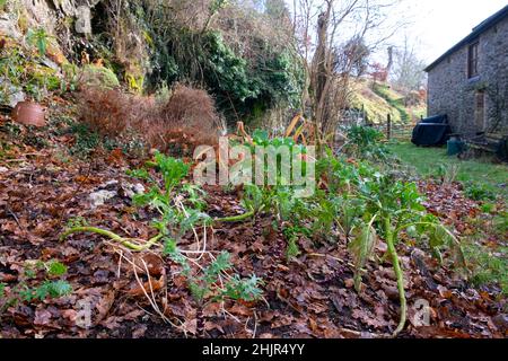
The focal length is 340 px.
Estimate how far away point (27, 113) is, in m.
3.951
